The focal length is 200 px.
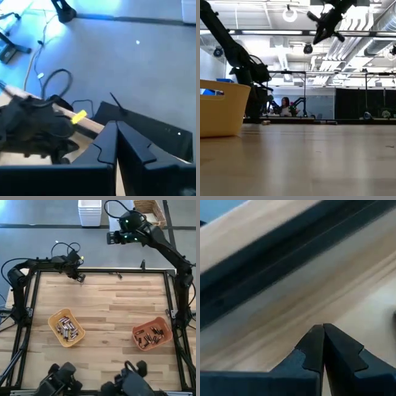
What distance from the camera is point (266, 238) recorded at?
0.09 m

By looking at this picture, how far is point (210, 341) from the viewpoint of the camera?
106 millimetres

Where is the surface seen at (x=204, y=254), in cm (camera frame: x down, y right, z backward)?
(-2.1, -4.5, -9.8)

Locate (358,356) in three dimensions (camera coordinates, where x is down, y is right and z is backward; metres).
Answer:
(0.020, 0.021, -0.067)

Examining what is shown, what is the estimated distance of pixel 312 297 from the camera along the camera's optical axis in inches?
4.25

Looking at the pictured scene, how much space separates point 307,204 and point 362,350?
74mm

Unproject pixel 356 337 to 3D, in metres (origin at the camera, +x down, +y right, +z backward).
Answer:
(0.022, 0.033, -0.110)

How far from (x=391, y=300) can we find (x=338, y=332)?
0.141ft

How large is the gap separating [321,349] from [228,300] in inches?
1.99

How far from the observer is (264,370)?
107 millimetres

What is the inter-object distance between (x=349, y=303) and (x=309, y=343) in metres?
0.04

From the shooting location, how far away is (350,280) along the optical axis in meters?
0.11

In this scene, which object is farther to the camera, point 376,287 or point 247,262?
point 376,287

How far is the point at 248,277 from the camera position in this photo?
91 millimetres

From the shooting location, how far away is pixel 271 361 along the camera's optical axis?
107mm

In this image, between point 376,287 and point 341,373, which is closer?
point 341,373

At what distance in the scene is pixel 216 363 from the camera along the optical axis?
4.17 inches

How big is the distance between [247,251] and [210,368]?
0.214 feet

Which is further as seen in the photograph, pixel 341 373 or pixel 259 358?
pixel 259 358

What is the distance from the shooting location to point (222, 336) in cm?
10.6

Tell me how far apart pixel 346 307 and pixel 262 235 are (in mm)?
58
